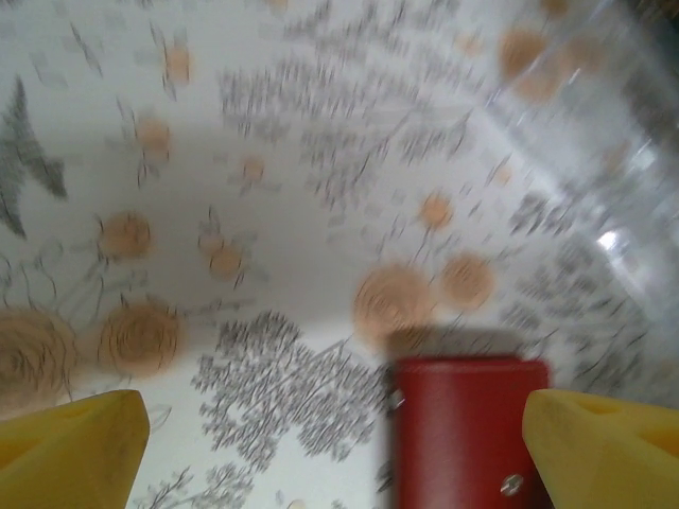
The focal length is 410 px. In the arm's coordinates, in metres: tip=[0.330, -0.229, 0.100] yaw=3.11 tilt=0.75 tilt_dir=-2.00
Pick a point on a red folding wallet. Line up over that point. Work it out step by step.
Red folding wallet: at (463, 458)
Spot straight below the gripper: (281, 382)
Offset right in the image ≈ 0.070 m
Offset up in the image ≈ -0.031 m
Image right, in the arm's axes = (cos(yaw), sin(yaw)) = (cos(3.11), sin(3.11)) = (-1.000, 0.032)
Image up, in the arm's axes = (-sin(yaw), cos(yaw)) = (-0.032, -1.000)
Move = offset right · image right + offset up · image up = 0.070 · (-1.000, 0.032) + (-0.031) · (-0.032, -1.000) = (-0.069, 0.033) m
Goal = tip + move = (0.330, -0.229) + (-0.069, 0.033) = (0.261, -0.196) m
Distance to move = √((-0.069)² + 0.033²) = 0.076 m
Lined up before moving (within 0.02 m)? 0.076 ≥ 0.02, so no
